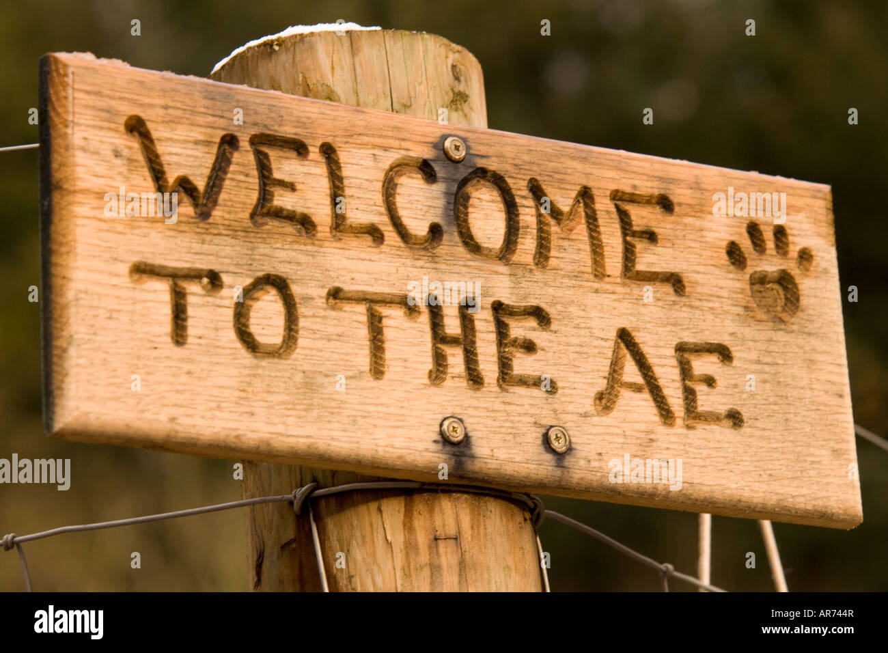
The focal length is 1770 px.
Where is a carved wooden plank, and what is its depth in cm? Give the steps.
Location: (395, 359)
Opposite edges: (47, 228), (843, 378)
Size in pixels = sqrt((843 - 47)**2 + (378 - 228)**2) = 810 px
Real size ~ 33.7 cm
Distance = focal length * real size / size in pixels = 1770 * 33.7 / 810 = 73.6 cm
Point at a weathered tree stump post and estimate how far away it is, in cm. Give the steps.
Location: (379, 519)
Opposite edges: (361, 30), (397, 590)
Size in pixels = sqrt((397 - 361)**2 + (590 - 30)**2) = 561 px
Real size ~ 24.2 cm
Distance = focal length * real size / size in pixels = 1770 * 24.2 / 561 = 76.4 cm
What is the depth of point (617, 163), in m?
0.80
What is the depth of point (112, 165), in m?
0.68
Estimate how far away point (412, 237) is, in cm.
74.1
